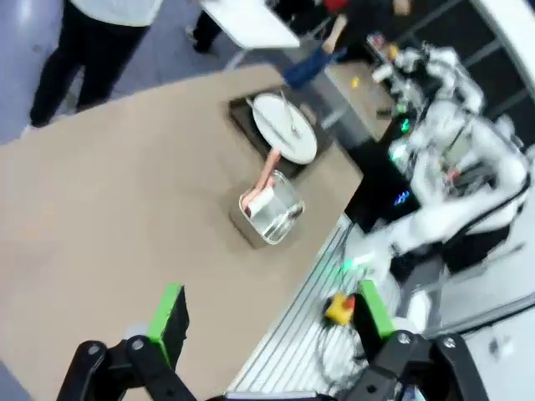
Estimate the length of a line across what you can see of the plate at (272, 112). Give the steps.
Real size: about 26.4 cm
Opposite edges: (257, 96), (312, 159)
Size in pixels = sqrt((312 - 257)^2 + (159 - 96)^2) = 84 px
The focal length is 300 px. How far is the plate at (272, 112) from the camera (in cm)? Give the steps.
Distance from the camera = focal length * real size / size in pixels = 300 * 26.4 / 84 = 94.3 cm
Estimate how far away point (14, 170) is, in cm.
39.4
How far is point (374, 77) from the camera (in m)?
2.65
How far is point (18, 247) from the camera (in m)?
0.36
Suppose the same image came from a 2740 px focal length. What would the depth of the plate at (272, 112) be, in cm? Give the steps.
Distance from the camera = focal length * real size / size in pixels = 2740 * 26.4 / 84 = 861.1 cm
